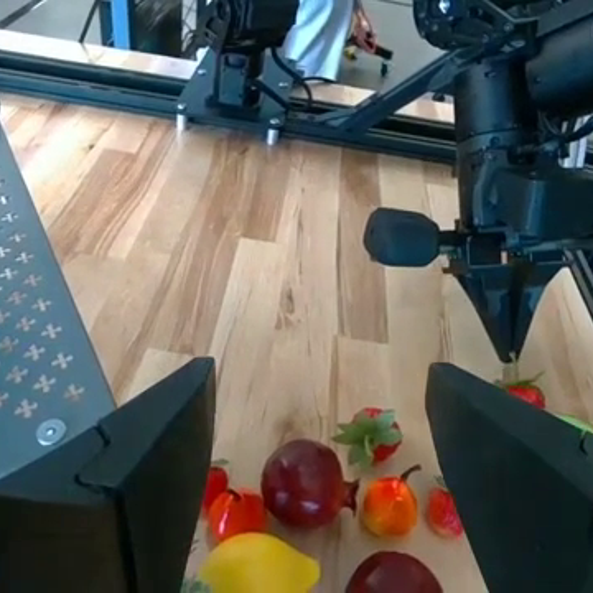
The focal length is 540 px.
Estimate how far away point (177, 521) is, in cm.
7.8
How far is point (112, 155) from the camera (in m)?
0.587
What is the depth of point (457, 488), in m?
0.092
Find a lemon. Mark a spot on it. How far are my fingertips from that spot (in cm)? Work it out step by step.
Where the fingertips would meet: at (324, 394), depth: about 11.0 cm
Lemon: at (256, 565), depth: about 25.7 cm
Forward = object depth - fingertip depth = 25.7 - 11.0 = 14.7 cm
Right of the fingertips: about -1.9 cm
Down from the fingertips: about 10.9 cm
Straight-line distance = sqrt(forward^2 + right^2 + down^2) = sqrt(14.7^2 + (-1.9)^2 + 10.9^2) = 18.4 cm
